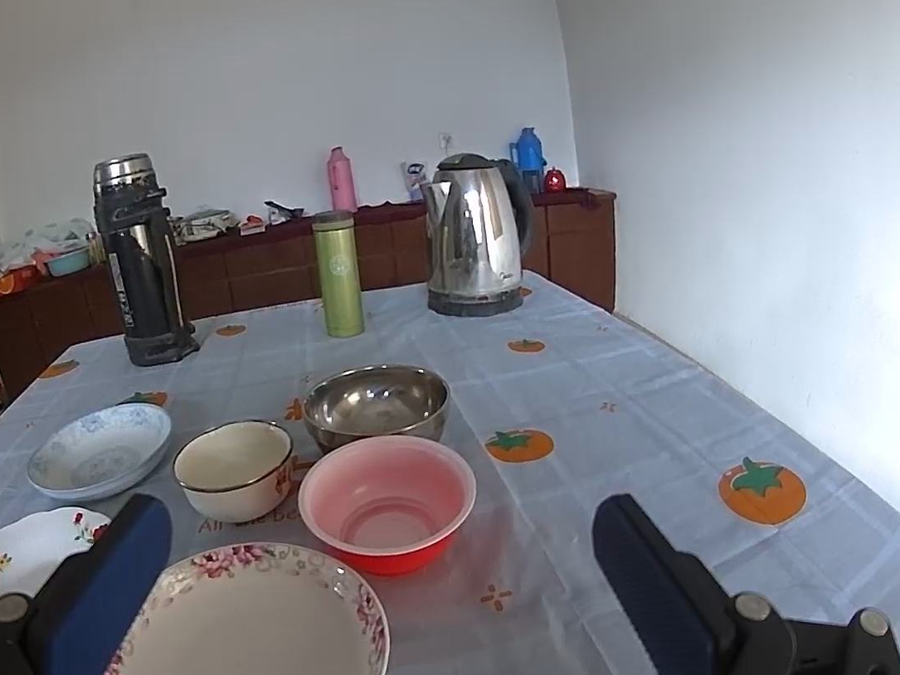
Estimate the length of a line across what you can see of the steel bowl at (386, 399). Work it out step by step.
True size ≈ 12.7 cm
Opposite edges: (304, 413), (448, 398)
Size in the image = sqrt((448 - 304)^2 + (413 - 398)^2) = 145 px
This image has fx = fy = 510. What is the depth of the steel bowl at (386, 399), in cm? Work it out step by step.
Depth = focal length * true size / size in the image = 510 * 12.7 / 145 = 44.7 cm
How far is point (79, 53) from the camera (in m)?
2.240
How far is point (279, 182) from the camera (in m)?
2.657
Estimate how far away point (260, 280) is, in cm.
244.8
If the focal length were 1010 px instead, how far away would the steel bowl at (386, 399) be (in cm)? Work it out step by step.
Depth = focal length * true size / size in the image = 1010 * 12.7 / 145 = 88.5 cm
